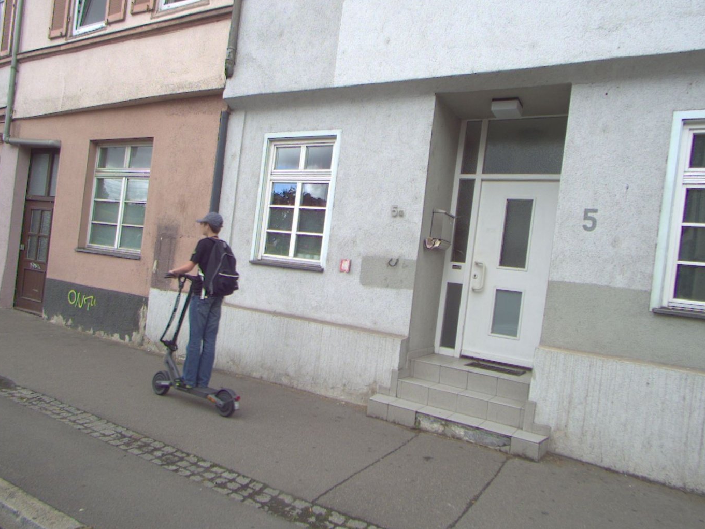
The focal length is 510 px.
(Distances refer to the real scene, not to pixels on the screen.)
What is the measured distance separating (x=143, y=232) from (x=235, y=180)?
2115mm

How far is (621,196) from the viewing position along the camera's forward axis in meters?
4.80

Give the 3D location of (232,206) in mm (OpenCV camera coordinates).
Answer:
(-1664, -773, 7063)

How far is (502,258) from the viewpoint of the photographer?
607 centimetres

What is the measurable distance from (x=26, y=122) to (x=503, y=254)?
895 cm

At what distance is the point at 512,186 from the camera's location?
618cm

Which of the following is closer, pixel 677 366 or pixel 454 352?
pixel 677 366

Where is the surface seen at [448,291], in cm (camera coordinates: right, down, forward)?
(119, 33, 642)

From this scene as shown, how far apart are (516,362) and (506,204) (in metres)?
1.78

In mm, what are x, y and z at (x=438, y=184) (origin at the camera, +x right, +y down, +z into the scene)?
(988, -880, 5978)

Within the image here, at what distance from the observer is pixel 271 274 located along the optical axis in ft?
21.9

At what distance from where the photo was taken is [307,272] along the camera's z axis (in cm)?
640

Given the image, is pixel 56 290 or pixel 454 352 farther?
pixel 56 290

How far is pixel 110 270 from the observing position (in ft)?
26.5

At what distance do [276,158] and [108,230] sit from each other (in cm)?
347

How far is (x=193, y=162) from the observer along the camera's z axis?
24.2ft

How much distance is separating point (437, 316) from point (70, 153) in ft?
22.7

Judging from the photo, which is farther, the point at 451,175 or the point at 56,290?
the point at 56,290

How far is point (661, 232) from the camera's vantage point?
181 inches

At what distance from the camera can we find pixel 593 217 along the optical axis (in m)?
4.88

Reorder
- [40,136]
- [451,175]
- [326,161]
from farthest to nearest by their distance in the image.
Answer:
[40,136] > [326,161] > [451,175]

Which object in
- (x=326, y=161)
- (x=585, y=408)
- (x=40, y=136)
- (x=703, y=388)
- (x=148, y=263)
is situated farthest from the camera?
(x=40, y=136)

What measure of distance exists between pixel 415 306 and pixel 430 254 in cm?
63
